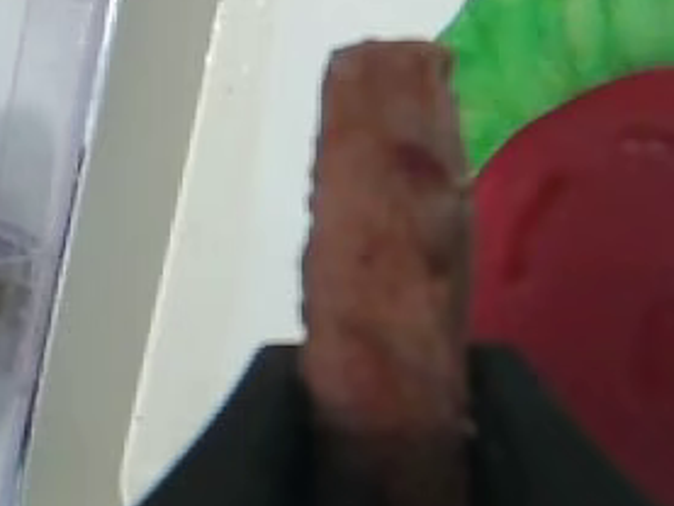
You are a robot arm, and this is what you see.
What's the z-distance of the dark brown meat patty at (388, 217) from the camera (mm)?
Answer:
105 mm
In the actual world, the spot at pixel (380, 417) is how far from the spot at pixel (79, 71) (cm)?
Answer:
21.8 cm
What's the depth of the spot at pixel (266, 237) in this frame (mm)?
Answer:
269 mm
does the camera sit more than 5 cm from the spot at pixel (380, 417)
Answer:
Yep
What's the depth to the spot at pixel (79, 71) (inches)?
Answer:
11.8 in
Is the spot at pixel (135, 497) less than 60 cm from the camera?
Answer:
Yep
